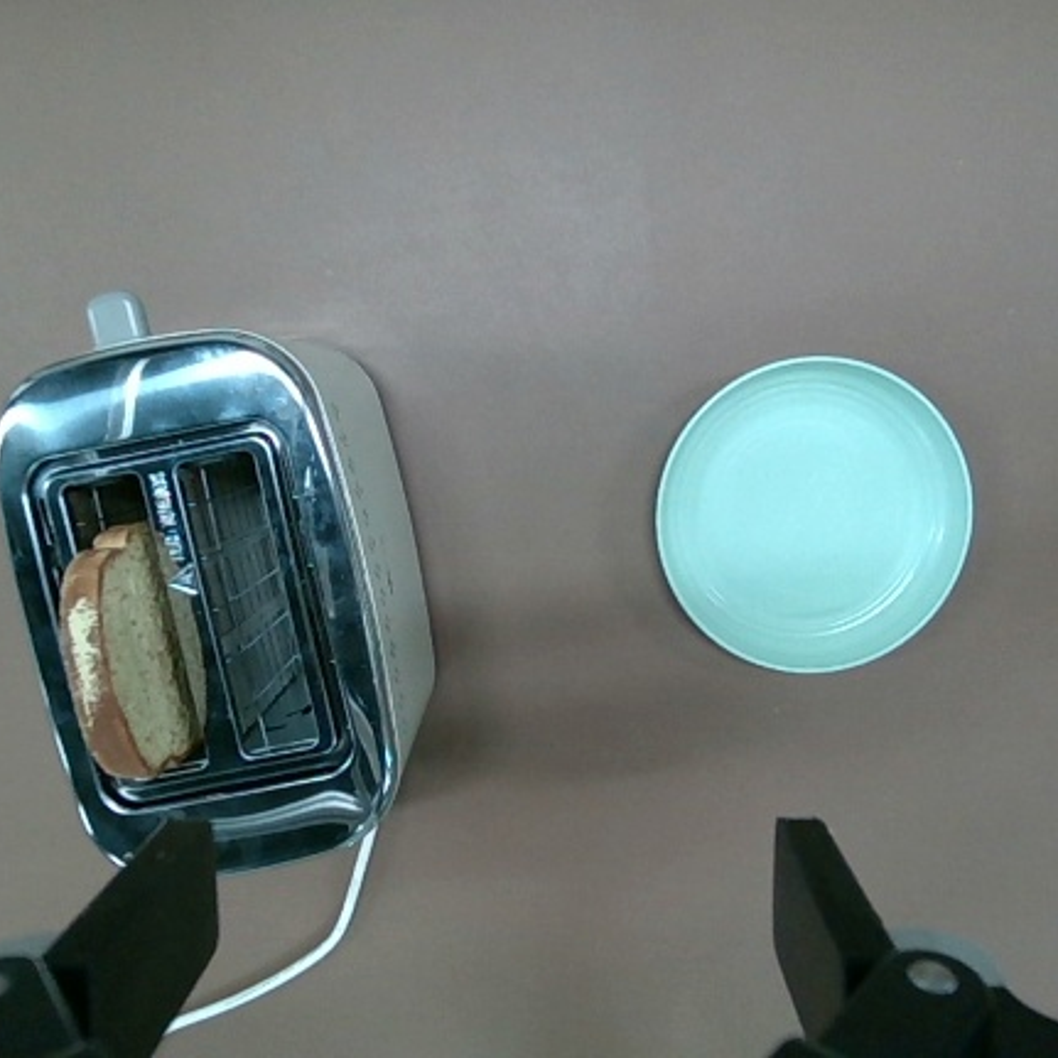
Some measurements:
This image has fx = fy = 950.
If the camera were level and pointing due north, would the slice at (138, 715) be toward the west or east?
West.
If a gripper can open just wide enough to grasp the slice at (138, 715), can it open wide enough to grasp the mint-green plate at (813, 487)?
No.
The left gripper takes the mint-green plate at (813, 487) and the right gripper takes the slice at (138, 715), both held across their width. Which gripper is opened further, right arm or left arm?
Left arm.
